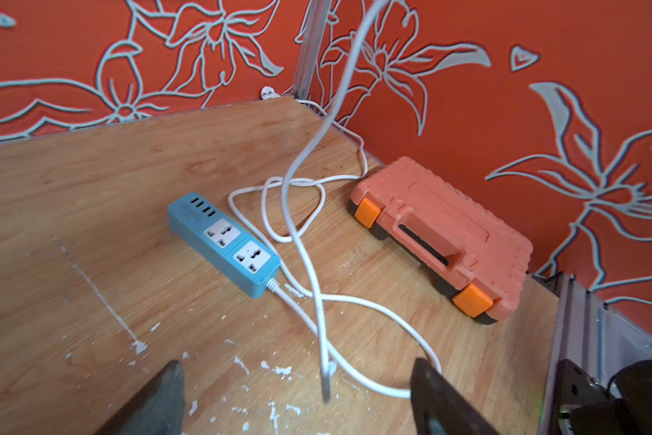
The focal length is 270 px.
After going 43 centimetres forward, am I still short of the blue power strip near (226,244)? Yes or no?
No.
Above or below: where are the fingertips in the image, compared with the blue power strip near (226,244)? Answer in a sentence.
In the image, the fingertips are below the blue power strip near (226,244).
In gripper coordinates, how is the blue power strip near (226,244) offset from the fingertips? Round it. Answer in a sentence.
In the gripper's own frame, the offset from the fingertips to the blue power strip near (226,244) is 3 inches left, 3 inches down and 9 inches forward.
